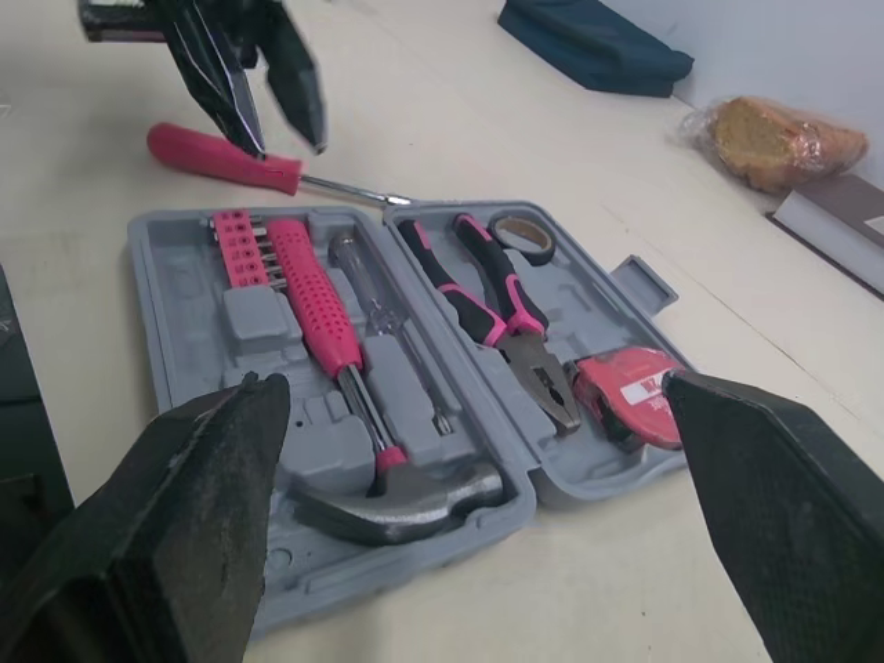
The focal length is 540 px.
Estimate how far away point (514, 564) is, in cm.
20.5
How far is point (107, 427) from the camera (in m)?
0.194
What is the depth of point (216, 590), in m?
0.063
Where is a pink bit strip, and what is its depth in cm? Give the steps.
Pixel: (234, 236)
Opposite edges: (223, 255), (257, 244)
Span in pixels = √((257 - 223)² + (255 - 244)²) = 36 px
Physical span ≈ 1.7 cm
Depth = focal length · physical span / span in pixels = 540 · 1.7 / 36 = 25.5 cm
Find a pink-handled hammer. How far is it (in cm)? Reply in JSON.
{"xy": [323, 297], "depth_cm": 24.4}
